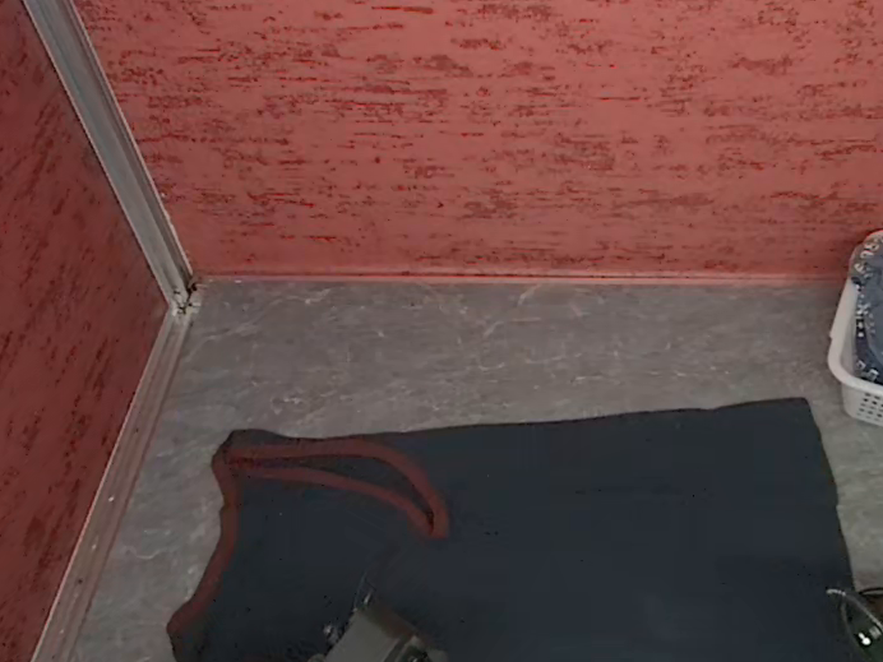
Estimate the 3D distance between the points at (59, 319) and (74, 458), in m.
0.157
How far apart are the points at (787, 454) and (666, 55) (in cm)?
46.9
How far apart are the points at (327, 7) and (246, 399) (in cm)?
46.2
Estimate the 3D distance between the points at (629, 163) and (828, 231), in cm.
28.8
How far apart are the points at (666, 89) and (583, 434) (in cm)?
40.4
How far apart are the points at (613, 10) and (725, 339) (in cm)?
43.0
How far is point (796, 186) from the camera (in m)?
1.153
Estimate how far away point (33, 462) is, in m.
0.958
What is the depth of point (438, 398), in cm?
111.8
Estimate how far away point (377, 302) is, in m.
1.224
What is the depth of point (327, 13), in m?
0.972
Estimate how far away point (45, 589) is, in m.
0.984
